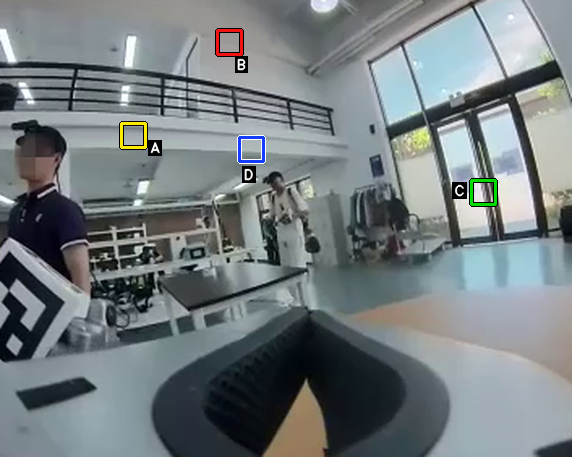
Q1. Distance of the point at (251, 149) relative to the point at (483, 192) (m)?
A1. 3.64 meters

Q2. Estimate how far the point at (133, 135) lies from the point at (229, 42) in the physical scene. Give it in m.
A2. 2.62 meters

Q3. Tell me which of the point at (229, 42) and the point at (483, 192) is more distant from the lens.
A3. The point at (229, 42)

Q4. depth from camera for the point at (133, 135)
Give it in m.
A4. 2.48 meters

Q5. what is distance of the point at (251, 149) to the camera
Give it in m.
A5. 3.46 meters

